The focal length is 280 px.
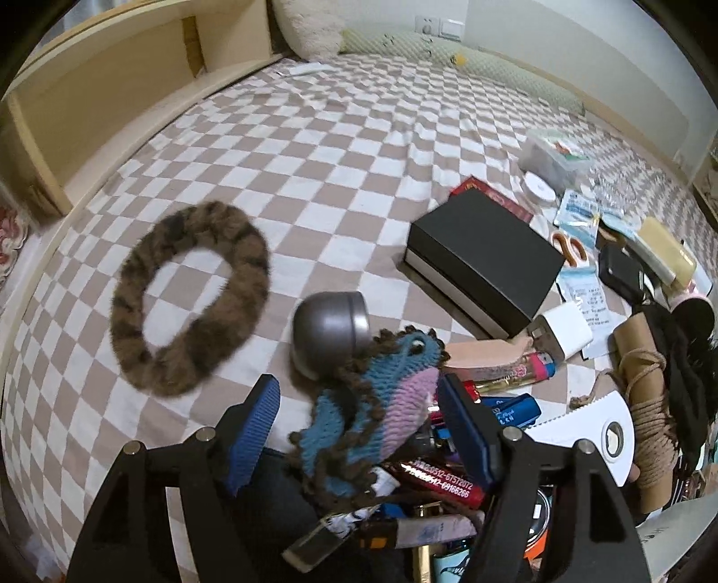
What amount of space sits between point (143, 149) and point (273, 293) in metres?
0.388

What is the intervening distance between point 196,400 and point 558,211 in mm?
438

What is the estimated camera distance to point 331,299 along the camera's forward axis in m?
0.152

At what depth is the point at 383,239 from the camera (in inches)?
9.58

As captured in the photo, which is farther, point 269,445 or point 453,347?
point 453,347

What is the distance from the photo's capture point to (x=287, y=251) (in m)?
0.226

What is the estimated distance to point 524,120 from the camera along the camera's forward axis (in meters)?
0.432

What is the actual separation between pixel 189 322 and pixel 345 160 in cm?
24.8

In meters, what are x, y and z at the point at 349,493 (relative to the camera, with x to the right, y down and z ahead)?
(-0.004, 0.094, 0.116)

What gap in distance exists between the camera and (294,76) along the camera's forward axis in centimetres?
45.4

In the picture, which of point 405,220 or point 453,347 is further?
point 405,220

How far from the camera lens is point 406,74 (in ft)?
1.678

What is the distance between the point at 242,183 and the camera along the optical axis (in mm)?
269

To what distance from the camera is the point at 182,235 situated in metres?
0.203

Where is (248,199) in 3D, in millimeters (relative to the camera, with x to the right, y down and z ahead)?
(-112, -113, 257)

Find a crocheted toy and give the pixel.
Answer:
(372,417)

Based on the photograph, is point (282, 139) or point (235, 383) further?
point (282, 139)

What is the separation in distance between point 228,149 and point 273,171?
99 millimetres
